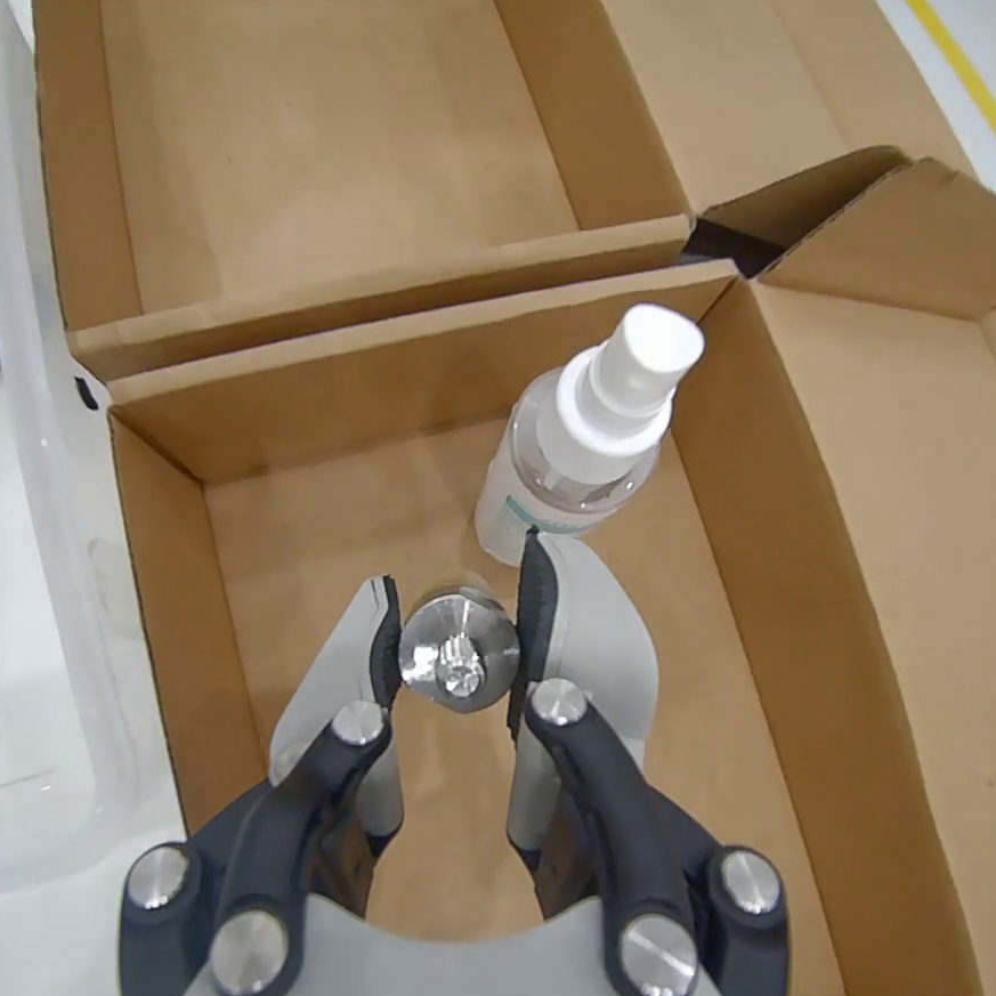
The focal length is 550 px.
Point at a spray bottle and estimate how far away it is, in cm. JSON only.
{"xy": [583, 455], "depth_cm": 12.2}
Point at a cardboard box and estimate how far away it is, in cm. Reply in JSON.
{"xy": [908, 639], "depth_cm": 17.6}
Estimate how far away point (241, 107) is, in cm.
25.1
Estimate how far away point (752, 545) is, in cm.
21.7
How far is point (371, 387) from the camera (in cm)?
19.2
